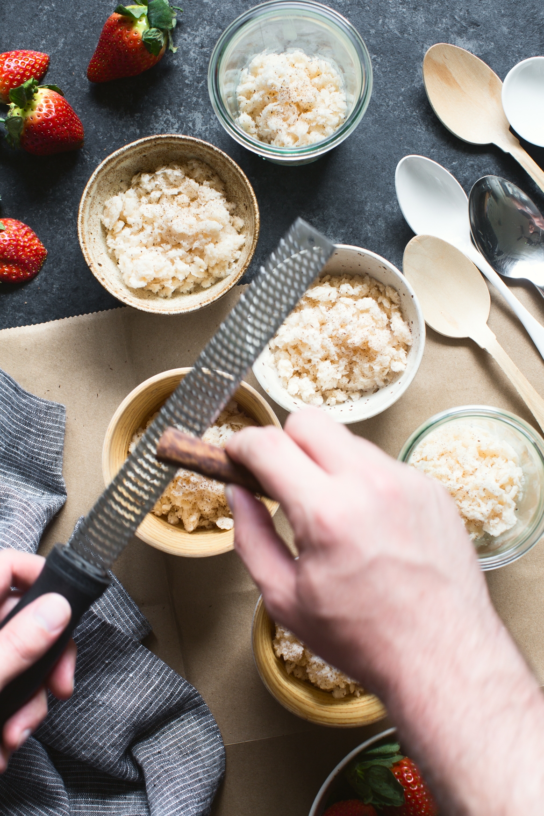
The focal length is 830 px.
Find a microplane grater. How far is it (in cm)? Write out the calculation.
Position in the image: (204, 390)
Edges: (86, 559), (316, 233)
Apparent size = sqrt((316 - 86)**2 + (559 - 233)**2) = 399 px
Physical size ~ 19.9 cm
Depth = focal length * physical size / apparent size = 830 * 19.9 / 399 = 41.4 cm
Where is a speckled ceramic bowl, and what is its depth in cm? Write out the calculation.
Position in the image: (151, 162)
Edges: (99, 280), (223, 153)
Apparent size = sqrt((223 - 99)**2 + (280 - 153)**2) = 177 px
Physical size ~ 11.1 cm
Depth = focal length * physical size / apparent size = 830 * 11.1 / 177 = 52.1 cm
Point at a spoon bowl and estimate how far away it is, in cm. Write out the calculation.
Position in the image: (464, 94)
Edges: (434, 46), (493, 141)
Apparent size = sqrt((493 - 434)**2 + (141 - 46)**2) = 112 px
Physical size ~ 7.6 cm
Depth = focal length * physical size / apparent size = 830 * 7.6 / 112 = 56.3 cm
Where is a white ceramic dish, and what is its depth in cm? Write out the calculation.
Position in the image: (414, 355)
Edges: (321, 409), (397, 268)
Apparent size = sqrt((397 - 321)**2 + (409 - 268)**2) = 160 px
Physical size ~ 9.9 cm
Depth = focal length * physical size / apparent size = 830 * 9.9 / 160 = 51.4 cm
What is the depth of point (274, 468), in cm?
35.0
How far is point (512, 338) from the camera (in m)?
0.56
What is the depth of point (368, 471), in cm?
35.8
